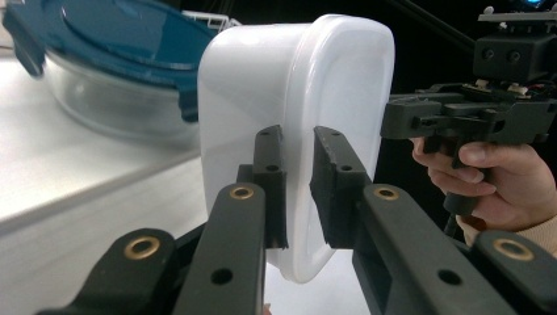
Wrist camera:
Query: Of the surface at (294, 74) and the surface at (204, 221), which one is farther from the camera?
Result: The surface at (204, 221)
Query: How much farther into the scene does the container at (263, 84) lie than the surface at (273, 162) (mm)? (Use 'absent' if it's out of view.)
Result: 44 mm
Query: Checking: how far is the surface at (449, 36) from my camera right now (mm)?
Result: 1070 mm
